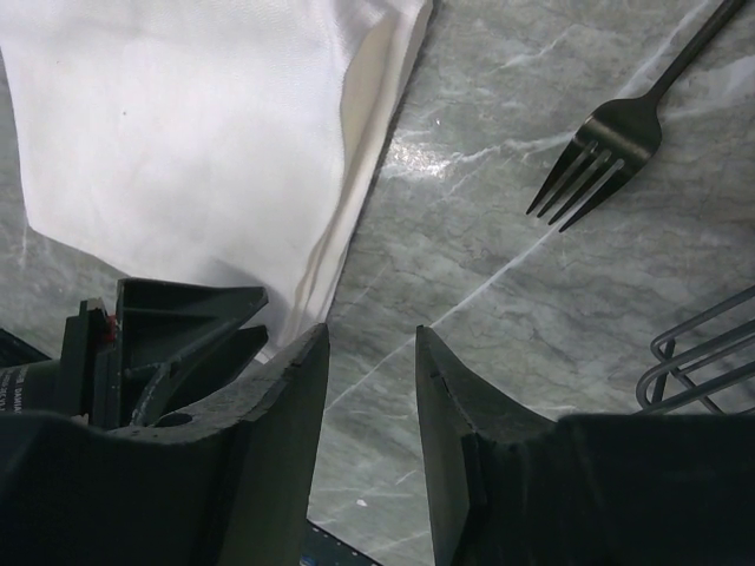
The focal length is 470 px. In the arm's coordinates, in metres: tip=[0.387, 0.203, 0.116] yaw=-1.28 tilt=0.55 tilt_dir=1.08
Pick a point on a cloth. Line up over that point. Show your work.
Cloth: at (203, 136)
Going straight down, the gripper lands at: (459, 229)
Error right in the image ~ -0.152 m
Error up in the image ~ 0.035 m
Image right, in the arm's axes = (cos(yaw), sin(yaw)) = (cos(-1.28), sin(-1.28)) = (0.287, -0.958)
Image up, in the arm's axes = (-sin(yaw), cos(yaw)) = (0.958, 0.287)
Move = error right * image right + error up * image up = -0.152 * (0.287, -0.958) + 0.035 * (0.958, 0.287) = (-0.010, 0.156) m
Target = tip + move = (0.387, 0.203) + (-0.010, 0.156) = (0.377, 0.359) m
Distance to move = sqrt((-0.010)**2 + 0.156**2) = 0.156 m
Already lined up (within 0.02 m)? 0.156 >= 0.02, so no
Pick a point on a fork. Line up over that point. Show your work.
Fork: at (617, 140)
Going straight down, the gripper lands at: (459, 229)
Error right in the image ~ 0.062 m
Error up in the image ~ 0.051 m
Image right, in the arm's axes = (cos(yaw), sin(yaw)) = (cos(-1.28), sin(-1.28)) = (0.287, -0.958)
Image up, in the arm's axes = (-sin(yaw), cos(yaw)) = (0.958, 0.287)
Move = error right * image right + error up * image up = 0.062 * (0.287, -0.958) + 0.051 * (0.958, 0.287) = (0.067, -0.045) m
Target = tip + move = (0.387, 0.203) + (0.067, -0.045) = (0.454, 0.158) m
Distance to move = sqrt(0.067**2 + (-0.045)**2) = 0.081 m
Already lined up (within 0.02 m)? 0.081 >= 0.02, so no
